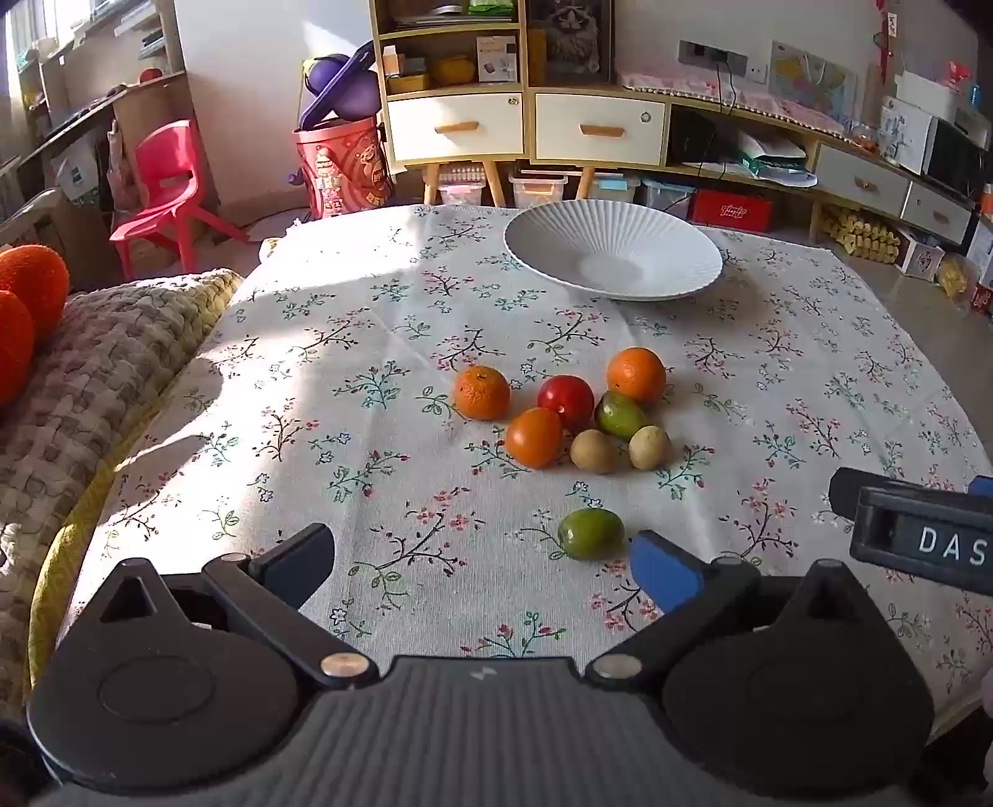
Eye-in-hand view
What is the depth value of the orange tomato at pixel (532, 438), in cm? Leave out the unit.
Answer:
26.8
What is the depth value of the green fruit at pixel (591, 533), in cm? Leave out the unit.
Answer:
22.4
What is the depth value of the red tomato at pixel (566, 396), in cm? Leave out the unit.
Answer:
28.3
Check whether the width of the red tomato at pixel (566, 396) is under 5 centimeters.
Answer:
Yes.
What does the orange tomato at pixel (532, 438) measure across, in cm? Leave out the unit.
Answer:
3.4
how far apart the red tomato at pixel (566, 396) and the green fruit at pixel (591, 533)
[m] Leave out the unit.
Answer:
0.093
